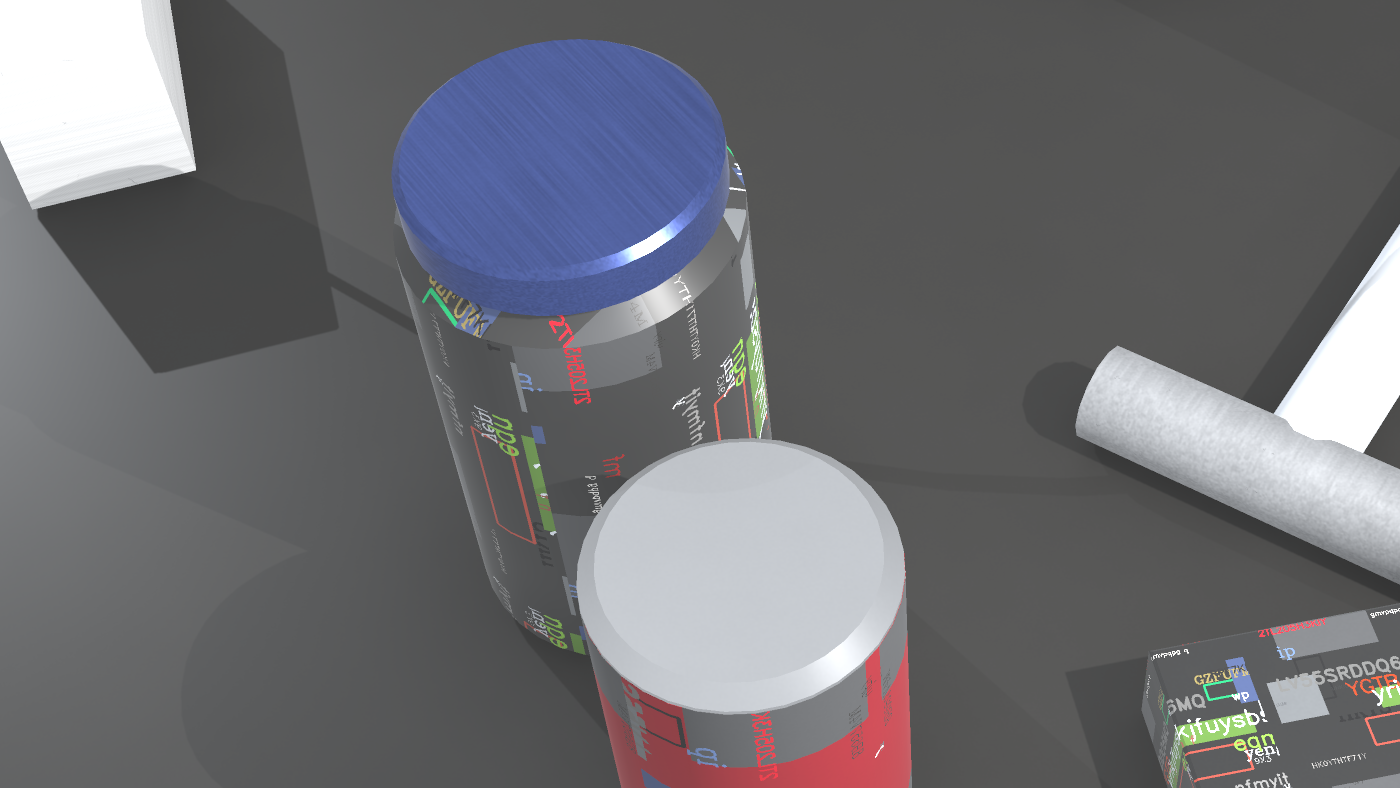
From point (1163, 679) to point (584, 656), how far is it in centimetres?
14.8

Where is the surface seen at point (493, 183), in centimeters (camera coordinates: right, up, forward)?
(-4.4, 4.5, 48.1)

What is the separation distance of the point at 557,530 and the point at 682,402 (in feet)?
0.17

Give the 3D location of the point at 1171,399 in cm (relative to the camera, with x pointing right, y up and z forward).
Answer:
(12.2, -0.1, 58.3)

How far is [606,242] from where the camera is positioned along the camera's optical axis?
1.534 ft

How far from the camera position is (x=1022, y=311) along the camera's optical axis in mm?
641

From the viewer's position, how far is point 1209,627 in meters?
0.57

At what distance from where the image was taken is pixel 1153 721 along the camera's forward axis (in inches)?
21.43

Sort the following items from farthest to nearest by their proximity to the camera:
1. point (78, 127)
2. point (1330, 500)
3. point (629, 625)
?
point (78, 127) → point (1330, 500) → point (629, 625)

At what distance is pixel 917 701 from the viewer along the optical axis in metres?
0.56

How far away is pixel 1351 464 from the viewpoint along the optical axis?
56.5 cm

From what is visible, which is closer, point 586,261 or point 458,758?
point 586,261

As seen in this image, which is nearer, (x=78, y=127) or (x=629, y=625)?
(x=629, y=625)

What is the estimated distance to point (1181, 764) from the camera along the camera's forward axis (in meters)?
0.52

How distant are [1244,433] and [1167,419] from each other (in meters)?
0.02

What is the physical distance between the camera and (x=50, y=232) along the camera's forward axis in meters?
0.69

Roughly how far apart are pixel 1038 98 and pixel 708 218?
244 mm

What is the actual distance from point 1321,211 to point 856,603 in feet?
0.92

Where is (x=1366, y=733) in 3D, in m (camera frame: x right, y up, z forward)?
(0.153, -0.078, 0.515)

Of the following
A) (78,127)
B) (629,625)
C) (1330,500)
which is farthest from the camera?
(78,127)

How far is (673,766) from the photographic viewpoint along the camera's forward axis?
455 mm

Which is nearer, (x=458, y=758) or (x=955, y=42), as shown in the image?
(x=458, y=758)

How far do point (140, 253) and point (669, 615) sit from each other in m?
0.31
